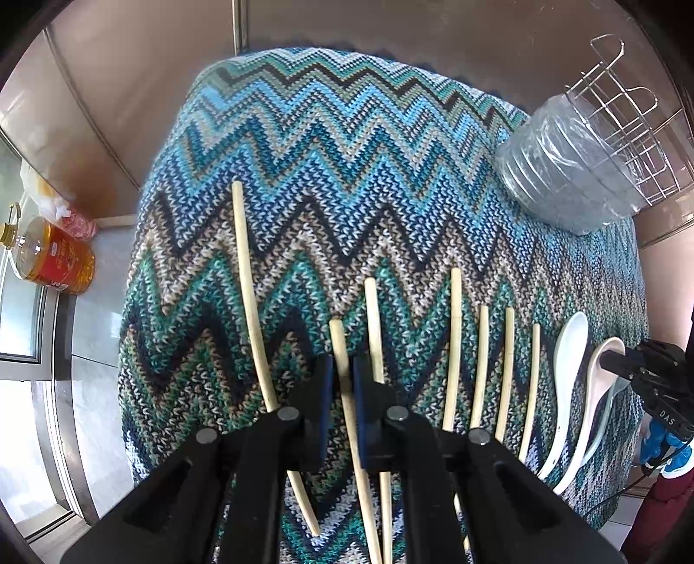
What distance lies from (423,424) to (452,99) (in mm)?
263

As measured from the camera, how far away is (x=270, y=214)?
0.131 m

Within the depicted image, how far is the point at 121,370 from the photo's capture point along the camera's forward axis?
0.097m

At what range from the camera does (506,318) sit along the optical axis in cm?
14.4

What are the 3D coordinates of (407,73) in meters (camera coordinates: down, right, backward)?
(-0.208, 0.061, -0.186)

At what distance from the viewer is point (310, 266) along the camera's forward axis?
0.130 metres

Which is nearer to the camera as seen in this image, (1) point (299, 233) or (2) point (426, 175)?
(1) point (299, 233)

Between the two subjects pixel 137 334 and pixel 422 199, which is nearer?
pixel 137 334

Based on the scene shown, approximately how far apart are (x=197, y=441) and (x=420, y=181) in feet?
0.568

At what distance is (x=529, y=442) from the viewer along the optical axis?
0.429 feet

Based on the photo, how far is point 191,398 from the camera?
0.346ft

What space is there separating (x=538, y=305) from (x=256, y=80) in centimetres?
27.1

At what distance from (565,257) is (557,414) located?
0.428ft

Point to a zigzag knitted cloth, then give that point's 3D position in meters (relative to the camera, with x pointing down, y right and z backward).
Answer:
(347, 152), at (-0.086, 0.002, -0.149)

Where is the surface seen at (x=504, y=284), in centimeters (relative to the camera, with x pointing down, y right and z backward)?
(-0.5, 10.4, -15.0)

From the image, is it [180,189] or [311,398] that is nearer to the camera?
[311,398]

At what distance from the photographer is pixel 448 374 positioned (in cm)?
13.2

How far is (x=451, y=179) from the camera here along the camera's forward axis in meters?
0.160
